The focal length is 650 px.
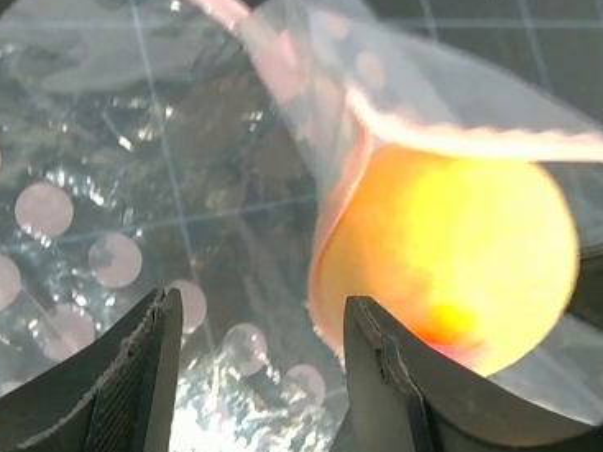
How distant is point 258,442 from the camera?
32.3cm

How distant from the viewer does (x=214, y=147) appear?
0.35 m

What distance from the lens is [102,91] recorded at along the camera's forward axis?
321 mm

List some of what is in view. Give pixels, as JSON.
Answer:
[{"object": "bag", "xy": [455, 79]}]

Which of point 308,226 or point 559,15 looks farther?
point 559,15

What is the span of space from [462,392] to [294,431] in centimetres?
26.2

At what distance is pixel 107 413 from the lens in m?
0.08

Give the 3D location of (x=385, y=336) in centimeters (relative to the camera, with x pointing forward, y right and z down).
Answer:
(11.3, 1.4, 1.9)

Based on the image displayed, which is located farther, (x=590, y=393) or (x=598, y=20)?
(x=598, y=20)

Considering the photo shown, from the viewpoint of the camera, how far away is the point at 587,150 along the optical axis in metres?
0.18

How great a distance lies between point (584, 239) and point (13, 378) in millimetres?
400

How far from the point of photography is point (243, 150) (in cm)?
35.5

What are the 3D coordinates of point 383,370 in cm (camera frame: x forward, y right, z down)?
(9.8, 1.2, 2.2)

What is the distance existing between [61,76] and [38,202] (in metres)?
0.07

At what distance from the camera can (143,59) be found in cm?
33.6

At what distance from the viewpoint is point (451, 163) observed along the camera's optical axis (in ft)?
0.57

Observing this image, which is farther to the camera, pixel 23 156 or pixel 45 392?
pixel 23 156

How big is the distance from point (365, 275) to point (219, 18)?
0.780 ft
